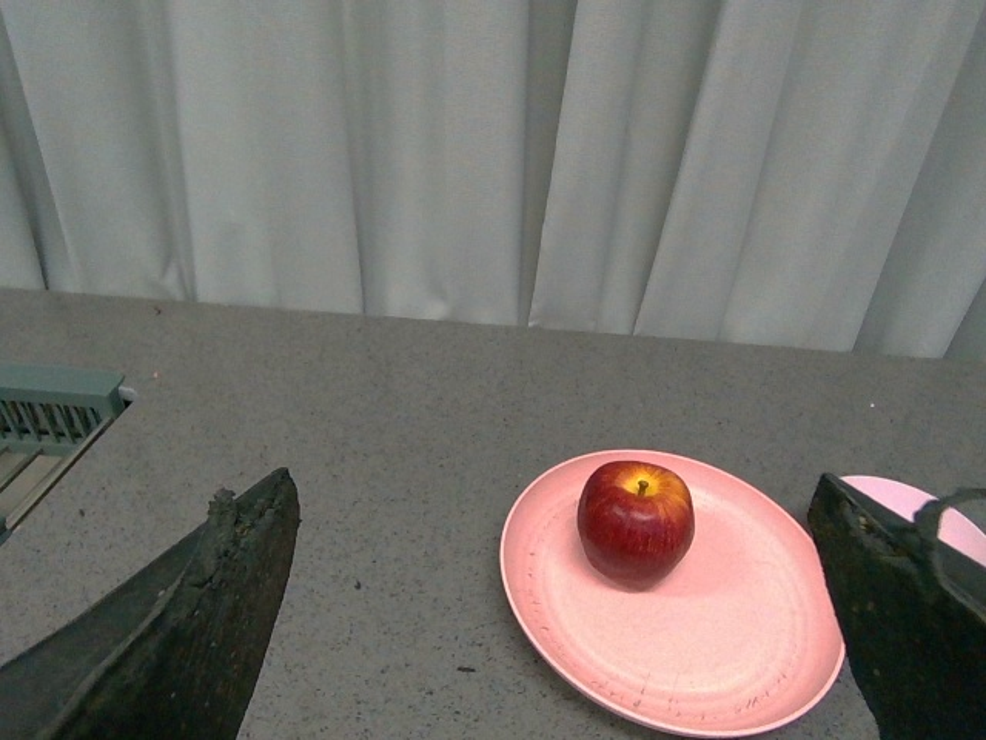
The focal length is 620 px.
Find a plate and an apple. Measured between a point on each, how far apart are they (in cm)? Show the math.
Plate: at (727, 651), depth ≈ 38.8 cm
Apple: at (635, 504), depth ≈ 39.7 cm
Gap across the image ≈ 10.8 cm
Depth gap = 39.7 - 38.8 = 0.9 cm
Straight-line distance = √(gap across the image² + depth gap²) = √(10.8² + 0.9²) = 10.8 cm
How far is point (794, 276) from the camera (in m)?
0.690
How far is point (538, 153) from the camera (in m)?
0.651
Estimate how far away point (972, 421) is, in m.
0.638
